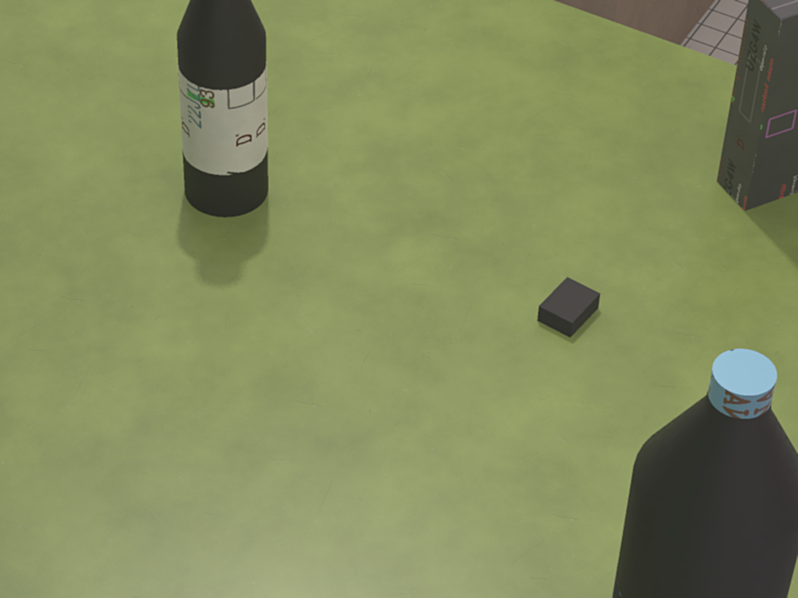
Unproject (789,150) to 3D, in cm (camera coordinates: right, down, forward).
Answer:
(27.5, -10.5, 154.3)

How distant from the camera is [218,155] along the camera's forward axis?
1504 mm

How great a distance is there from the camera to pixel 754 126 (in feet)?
4.98

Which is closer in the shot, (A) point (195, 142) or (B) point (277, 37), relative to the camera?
(A) point (195, 142)

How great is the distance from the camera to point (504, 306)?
148.9cm

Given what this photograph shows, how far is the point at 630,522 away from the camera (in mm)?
1084

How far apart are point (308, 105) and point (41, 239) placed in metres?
0.24

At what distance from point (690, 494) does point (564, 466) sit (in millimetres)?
348

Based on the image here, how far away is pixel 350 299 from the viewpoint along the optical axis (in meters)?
1.49

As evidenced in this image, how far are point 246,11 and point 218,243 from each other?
17.4 centimetres

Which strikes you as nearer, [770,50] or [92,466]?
[92,466]

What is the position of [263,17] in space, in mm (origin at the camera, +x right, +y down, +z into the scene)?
(-106, -220, 1710)

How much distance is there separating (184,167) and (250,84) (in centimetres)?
10.1

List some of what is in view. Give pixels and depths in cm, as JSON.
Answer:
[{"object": "block", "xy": [568, 306], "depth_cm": 147.0}]

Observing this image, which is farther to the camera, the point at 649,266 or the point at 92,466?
the point at 649,266

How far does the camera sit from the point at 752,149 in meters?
1.53

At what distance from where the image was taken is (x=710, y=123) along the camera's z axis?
64.35 inches

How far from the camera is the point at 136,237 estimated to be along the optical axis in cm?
152.7
